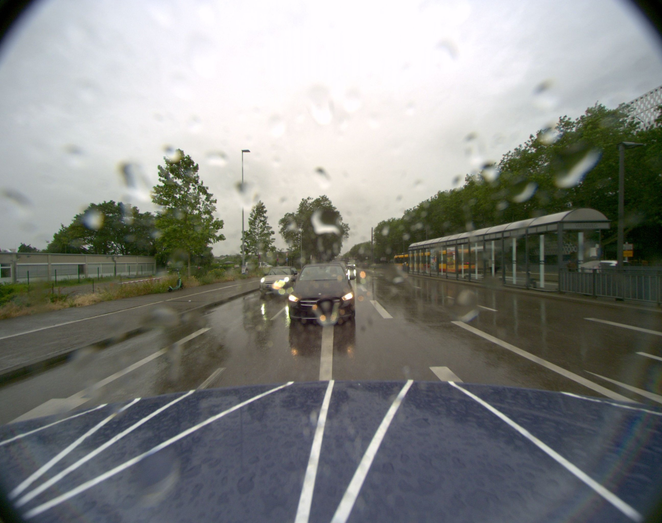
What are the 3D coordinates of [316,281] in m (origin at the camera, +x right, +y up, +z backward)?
(-0.55, -0.62, -8.17)

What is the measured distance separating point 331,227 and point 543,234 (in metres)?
49.9

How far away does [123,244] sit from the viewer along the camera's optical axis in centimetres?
5613

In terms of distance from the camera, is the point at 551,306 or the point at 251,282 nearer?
the point at 551,306

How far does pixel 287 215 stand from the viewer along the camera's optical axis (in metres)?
55.2

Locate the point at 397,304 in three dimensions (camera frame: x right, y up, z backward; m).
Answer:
(2.44, -1.53, -8.73)

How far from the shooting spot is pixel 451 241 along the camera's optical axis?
16170 mm

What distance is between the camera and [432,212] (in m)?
55.7

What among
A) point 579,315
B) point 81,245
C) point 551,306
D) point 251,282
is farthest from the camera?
point 81,245

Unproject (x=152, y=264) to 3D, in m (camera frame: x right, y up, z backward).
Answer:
(-39.32, -0.07, -50.78)

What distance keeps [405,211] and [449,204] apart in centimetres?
1562

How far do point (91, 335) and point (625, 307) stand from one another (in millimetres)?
13935

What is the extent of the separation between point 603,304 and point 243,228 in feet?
74.8

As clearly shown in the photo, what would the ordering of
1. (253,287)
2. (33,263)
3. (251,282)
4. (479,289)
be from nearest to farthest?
(479,289) < (253,287) < (251,282) < (33,263)

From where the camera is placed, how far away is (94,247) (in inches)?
2407

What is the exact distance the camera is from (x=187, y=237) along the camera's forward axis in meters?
15.8

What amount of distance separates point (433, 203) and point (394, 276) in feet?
105

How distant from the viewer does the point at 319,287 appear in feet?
20.7

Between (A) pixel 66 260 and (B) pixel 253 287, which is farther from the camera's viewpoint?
(A) pixel 66 260

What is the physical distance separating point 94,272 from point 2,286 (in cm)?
3394

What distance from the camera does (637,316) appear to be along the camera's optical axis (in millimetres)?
5825

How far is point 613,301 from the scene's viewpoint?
6883 mm

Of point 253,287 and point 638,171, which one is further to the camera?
point 638,171
